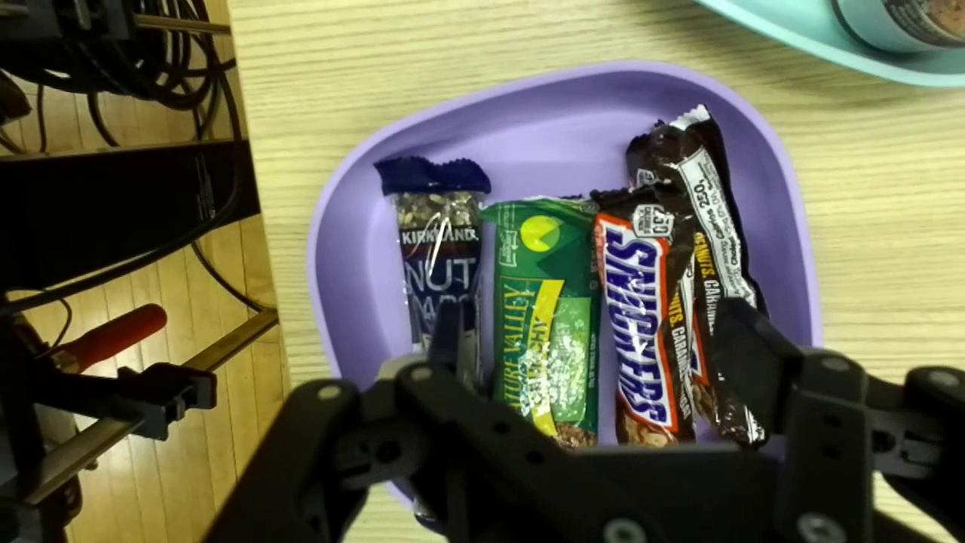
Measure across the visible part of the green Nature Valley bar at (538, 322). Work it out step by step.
Physical span ~ 4.0 cm
Edges: (493, 325), (599, 320)
Span in pixels = sqrt((599 - 493)**2 + (325 - 320)**2) = 106 px
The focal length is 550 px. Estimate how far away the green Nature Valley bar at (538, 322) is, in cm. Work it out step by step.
Depth = focal length * physical span / span in pixels = 550 * 4.0 / 106 = 20.8 cm
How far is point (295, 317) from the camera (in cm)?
24.9
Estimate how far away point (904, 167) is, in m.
0.209
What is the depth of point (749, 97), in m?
0.208
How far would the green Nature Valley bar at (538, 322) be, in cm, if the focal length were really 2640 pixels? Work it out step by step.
Depth = focal length * physical span / span in pixels = 2640 * 4.0 / 106 = 99.6 cm
